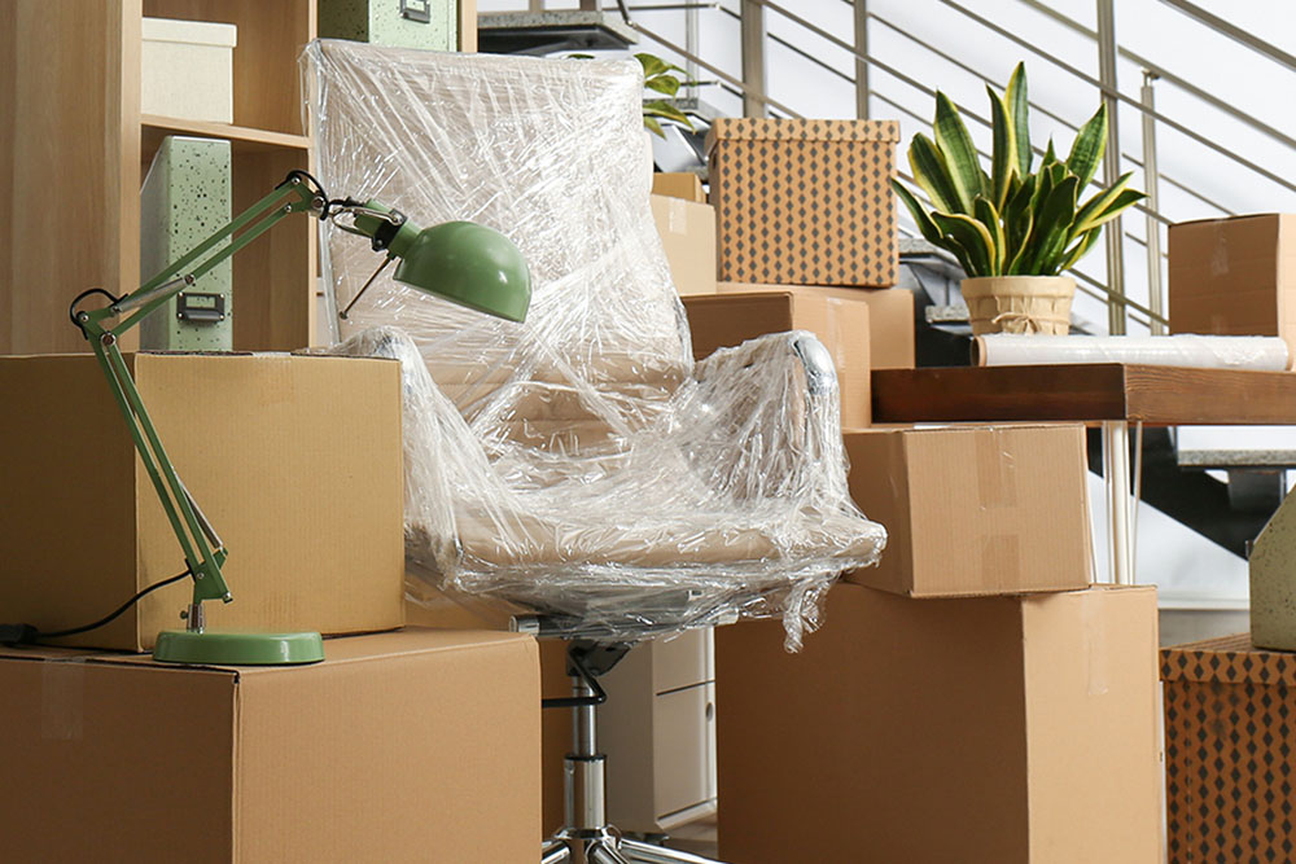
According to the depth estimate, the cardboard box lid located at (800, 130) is 3.92 m from the camera.
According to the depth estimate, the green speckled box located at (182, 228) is 3.16 m from the camera.
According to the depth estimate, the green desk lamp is 2.27 m from the camera.
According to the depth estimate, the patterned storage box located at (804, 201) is 3.92 m from the camera.
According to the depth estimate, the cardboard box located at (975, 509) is 2.83 m from the camera.
